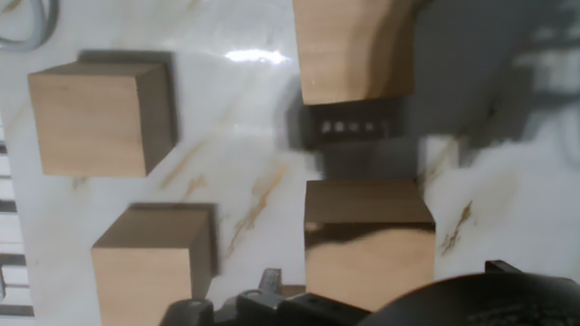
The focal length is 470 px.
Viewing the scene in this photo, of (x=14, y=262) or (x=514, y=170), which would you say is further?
(x=14, y=262)

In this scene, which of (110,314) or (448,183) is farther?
(448,183)

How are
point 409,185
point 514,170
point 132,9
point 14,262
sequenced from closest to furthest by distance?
point 409,185 → point 132,9 → point 514,170 → point 14,262

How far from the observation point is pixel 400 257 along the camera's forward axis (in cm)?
21.5

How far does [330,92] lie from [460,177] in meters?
0.130

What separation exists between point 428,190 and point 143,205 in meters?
0.205

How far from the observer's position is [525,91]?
30.2 cm

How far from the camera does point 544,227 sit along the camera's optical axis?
33.1cm

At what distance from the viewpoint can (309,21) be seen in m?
0.240

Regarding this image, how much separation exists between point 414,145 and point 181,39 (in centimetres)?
16.9

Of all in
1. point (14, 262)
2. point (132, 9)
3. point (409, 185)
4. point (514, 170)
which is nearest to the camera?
point (409, 185)

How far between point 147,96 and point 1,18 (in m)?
0.120

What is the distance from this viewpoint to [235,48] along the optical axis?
11.89 inches

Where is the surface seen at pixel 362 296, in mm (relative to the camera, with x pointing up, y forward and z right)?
(-64, 224, 35)

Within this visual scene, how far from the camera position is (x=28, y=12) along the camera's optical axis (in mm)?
301

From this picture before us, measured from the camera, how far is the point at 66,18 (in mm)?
301

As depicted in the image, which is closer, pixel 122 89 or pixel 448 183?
pixel 122 89

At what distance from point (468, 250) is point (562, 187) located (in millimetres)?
77

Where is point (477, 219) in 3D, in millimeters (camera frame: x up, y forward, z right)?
(-41, 332, 134)

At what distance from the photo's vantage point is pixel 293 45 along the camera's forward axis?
0.299m

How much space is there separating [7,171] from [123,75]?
146 millimetres

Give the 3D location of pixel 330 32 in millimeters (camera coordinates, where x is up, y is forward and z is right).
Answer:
(67, 241, 21)

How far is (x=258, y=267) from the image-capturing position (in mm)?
354
